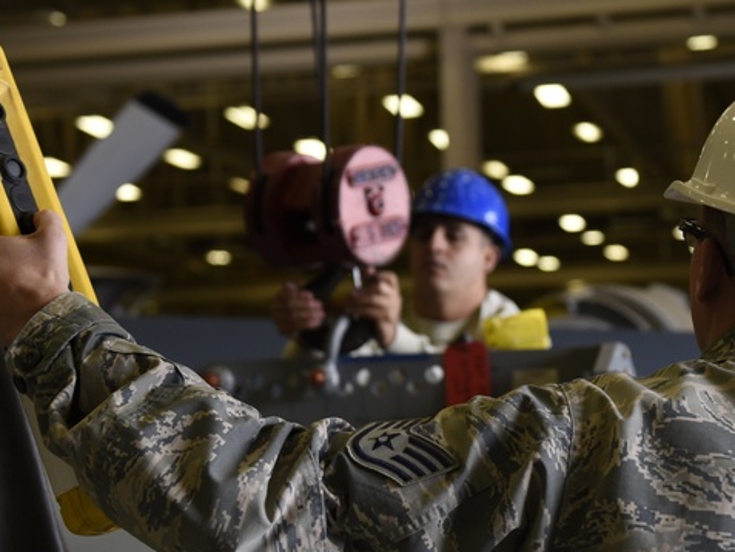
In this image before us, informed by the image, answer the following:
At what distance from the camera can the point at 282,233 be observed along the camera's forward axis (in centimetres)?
336

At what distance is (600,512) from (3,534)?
0.75 m

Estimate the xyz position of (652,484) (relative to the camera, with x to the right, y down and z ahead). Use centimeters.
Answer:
(26, 19, 133)

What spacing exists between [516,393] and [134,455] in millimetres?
361

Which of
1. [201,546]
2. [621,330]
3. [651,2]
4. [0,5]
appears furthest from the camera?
[0,5]

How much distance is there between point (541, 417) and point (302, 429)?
22cm

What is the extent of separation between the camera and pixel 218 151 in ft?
53.1

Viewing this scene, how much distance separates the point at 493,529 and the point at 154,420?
0.31 meters

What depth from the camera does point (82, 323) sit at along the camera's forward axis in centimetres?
139

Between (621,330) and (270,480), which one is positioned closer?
(270,480)

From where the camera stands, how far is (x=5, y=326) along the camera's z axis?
1.44 meters

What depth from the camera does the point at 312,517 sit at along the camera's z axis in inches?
50.5

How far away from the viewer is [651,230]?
18306 mm

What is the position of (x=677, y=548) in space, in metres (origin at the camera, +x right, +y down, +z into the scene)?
(0.28, 0.25, 1.32)

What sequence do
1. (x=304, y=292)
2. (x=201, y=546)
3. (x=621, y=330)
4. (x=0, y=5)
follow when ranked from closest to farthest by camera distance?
(x=201, y=546) → (x=304, y=292) → (x=621, y=330) → (x=0, y=5)

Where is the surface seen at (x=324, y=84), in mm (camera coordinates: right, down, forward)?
(-97, -437, 3366)

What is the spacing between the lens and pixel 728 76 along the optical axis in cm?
1067

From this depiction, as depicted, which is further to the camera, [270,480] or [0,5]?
[0,5]

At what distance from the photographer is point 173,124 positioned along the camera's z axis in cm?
491

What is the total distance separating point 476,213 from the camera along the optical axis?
4.51 m

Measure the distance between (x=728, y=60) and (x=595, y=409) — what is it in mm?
9712

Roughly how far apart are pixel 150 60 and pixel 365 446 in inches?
429

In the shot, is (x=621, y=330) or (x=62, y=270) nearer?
(x=62, y=270)
